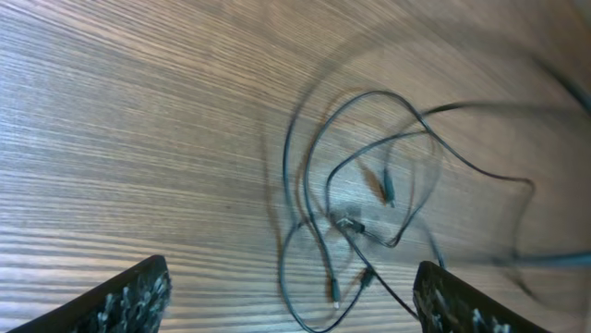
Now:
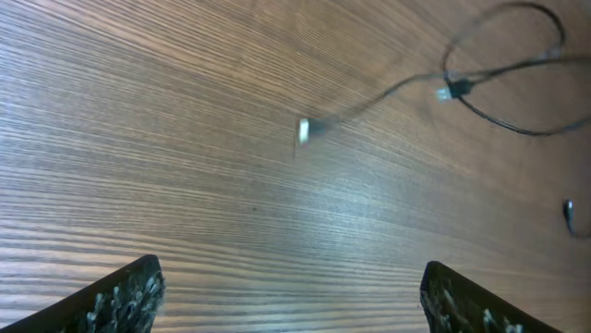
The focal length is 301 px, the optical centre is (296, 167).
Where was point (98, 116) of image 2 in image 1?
[56, 112]
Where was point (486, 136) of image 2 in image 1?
[474, 130]
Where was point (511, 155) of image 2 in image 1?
[500, 149]
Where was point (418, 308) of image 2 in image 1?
[407, 306]
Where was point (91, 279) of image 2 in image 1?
[52, 283]
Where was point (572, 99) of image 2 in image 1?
[562, 92]
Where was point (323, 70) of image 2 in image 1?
[300, 63]
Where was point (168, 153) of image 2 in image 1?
[134, 150]
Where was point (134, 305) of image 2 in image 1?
on the gripper
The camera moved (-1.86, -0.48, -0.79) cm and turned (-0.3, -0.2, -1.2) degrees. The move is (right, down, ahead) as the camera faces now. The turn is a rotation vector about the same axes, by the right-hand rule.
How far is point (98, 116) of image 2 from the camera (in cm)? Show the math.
In image 1: (56, 112)
Lens distortion: small
Corrected for the turn = (56, 112) rotated by (0.3, 0.2, 1.2) degrees = (59, 106)
Shift in x = 59 - 98 = -39 px
Pixels from centre = 59 - 296 = -237 px
Depth = (focal length × move right - pixels from centre × move ahead) / shift = (301 × (-1.86) - (-237) × (-0.79)) / (-39) = (-559.86 - 187.23) / (-39) = -747.09 / (-39) = 19.2 cm
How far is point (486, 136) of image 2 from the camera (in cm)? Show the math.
In image 1: (474, 130)
Lens distortion: small
Corrected for the turn = (474, 130) rotated by (0.3, 0.2, 1.2) degrees = (476, 132)
Shift in x = 476 - 486 = -10 px
Pixels from centre = 476 - 296 = 180 px
Depth = (focal length × move right - pixels from centre × move ahead) / shift = (301 × (-1.86) - 180 × (-0.79)) / (-10) = (-559.86 - (-142.2)) / (-10) = -417.66 / (-10) = 41.8 cm
